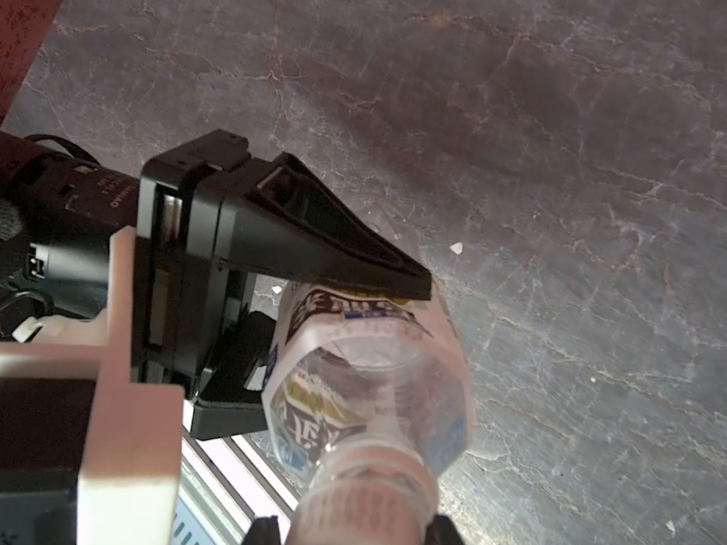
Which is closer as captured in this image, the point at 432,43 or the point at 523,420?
the point at 523,420

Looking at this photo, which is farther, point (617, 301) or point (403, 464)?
point (617, 301)

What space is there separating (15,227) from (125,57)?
39.0cm

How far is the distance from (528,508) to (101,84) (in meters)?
0.546

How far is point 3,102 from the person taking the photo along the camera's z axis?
58.5 centimetres

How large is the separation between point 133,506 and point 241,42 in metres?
0.422

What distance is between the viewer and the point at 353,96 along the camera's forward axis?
396 mm

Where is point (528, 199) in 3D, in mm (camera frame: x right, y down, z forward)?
(119, -50, 347)

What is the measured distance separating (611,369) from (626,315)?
35mm

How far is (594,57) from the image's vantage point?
0.337m

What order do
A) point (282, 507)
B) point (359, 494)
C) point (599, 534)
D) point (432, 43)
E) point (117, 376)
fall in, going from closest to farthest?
1. point (359, 494)
2. point (117, 376)
3. point (599, 534)
4. point (432, 43)
5. point (282, 507)

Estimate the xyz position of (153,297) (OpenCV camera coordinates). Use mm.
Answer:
(-74, 8, 163)

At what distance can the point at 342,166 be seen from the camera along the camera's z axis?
0.397 m

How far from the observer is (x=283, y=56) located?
1.378 ft

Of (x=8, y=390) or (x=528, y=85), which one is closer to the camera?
(x=8, y=390)

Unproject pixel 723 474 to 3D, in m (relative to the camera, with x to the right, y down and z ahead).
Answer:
(0.226, 0.119, 0.302)

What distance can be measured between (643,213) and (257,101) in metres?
0.321

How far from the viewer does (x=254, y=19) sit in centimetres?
43.2

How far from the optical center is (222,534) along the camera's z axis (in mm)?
421

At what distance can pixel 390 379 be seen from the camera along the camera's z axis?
0.453ft

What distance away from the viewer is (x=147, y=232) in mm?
152

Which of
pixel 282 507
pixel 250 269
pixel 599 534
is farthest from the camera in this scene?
pixel 282 507
